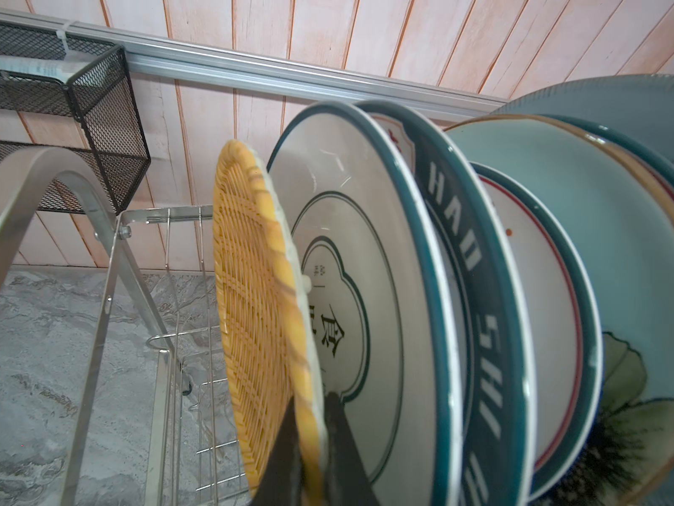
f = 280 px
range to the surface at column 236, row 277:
7in
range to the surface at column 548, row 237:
5in
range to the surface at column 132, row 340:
18in
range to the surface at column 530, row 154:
6in
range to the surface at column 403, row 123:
4in
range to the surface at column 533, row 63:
16in
